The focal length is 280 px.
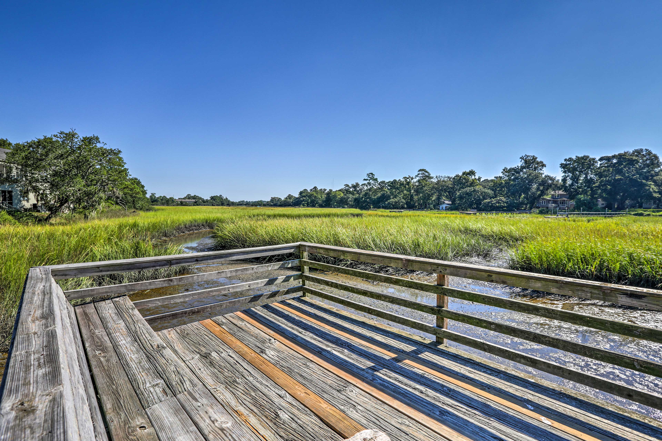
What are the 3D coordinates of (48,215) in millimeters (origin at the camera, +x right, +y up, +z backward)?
(-19111, 338, -18734)

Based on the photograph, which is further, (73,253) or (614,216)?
(614,216)

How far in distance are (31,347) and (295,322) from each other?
266cm

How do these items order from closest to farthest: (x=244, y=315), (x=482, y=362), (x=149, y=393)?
(x=149, y=393) → (x=482, y=362) → (x=244, y=315)

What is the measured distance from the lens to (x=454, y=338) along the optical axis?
2.78 meters

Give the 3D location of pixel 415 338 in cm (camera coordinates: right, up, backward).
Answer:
(95, -134, -314)

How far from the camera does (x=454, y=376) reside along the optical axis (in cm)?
244

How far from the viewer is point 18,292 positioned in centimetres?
395

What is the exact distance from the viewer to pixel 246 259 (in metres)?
11.9

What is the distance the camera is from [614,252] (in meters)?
6.94

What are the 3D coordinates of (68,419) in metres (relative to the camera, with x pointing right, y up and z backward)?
(-0.68, -0.51, -0.71)

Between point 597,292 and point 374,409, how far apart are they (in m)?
1.82

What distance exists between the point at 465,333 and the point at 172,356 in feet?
14.8

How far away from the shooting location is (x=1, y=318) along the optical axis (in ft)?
11.7

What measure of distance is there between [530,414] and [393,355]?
113 cm

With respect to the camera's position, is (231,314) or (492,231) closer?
(231,314)

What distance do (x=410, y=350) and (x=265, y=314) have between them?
1973 millimetres

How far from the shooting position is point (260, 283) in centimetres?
410

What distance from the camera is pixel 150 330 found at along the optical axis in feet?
7.59

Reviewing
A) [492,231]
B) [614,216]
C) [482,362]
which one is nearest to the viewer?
[482,362]

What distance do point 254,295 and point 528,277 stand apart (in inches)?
136

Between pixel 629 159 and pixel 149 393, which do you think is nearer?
pixel 149 393

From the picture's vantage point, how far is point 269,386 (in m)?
2.22
